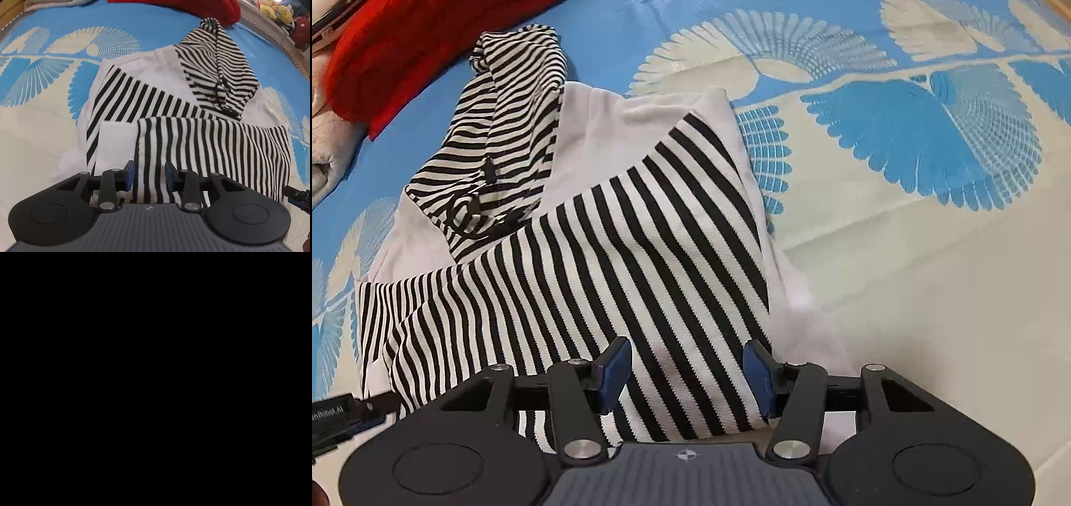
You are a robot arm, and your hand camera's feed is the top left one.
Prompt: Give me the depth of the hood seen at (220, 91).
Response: It's 26.2 centimetres away.

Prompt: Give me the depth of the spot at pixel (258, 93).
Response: It's 29.5 centimetres away.

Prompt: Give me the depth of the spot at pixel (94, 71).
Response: It's 26.8 centimetres away.

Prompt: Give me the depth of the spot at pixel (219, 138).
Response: It's 24.0 centimetres away.

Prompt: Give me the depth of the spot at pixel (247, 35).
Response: It's 51.6 centimetres away.

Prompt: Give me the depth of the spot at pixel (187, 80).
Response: It's 28.6 centimetres away.

